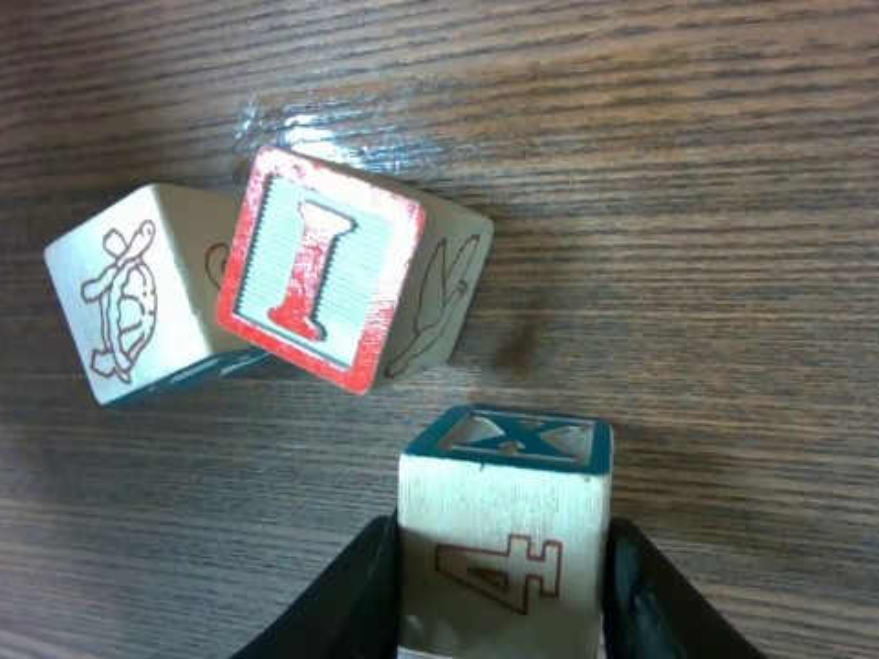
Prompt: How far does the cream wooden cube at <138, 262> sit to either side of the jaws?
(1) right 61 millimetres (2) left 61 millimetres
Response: 2

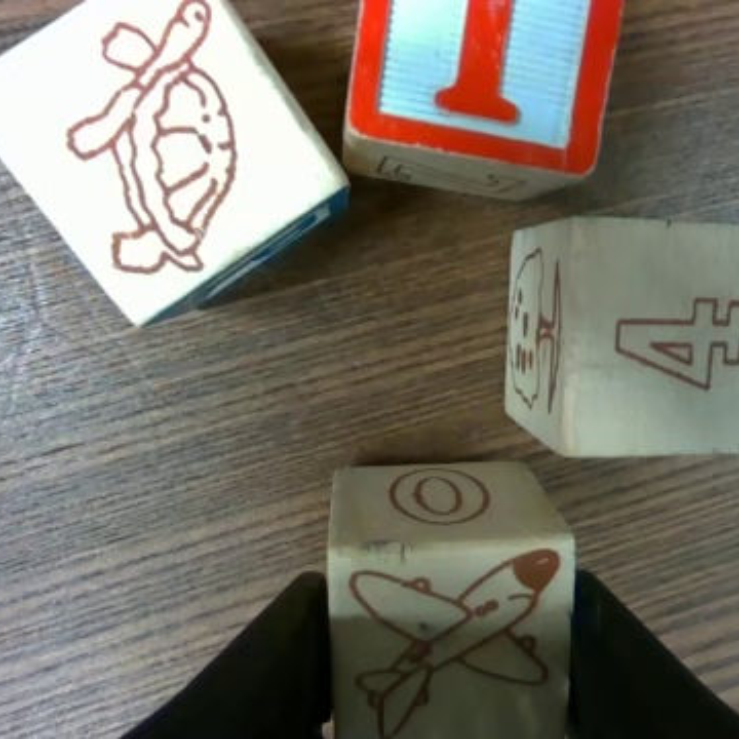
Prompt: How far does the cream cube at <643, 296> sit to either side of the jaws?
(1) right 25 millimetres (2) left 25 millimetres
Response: 1

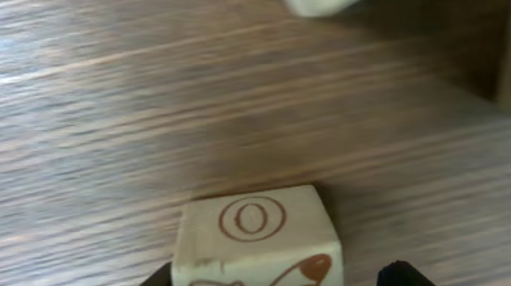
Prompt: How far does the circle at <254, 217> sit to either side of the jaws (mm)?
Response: left 7 millimetres

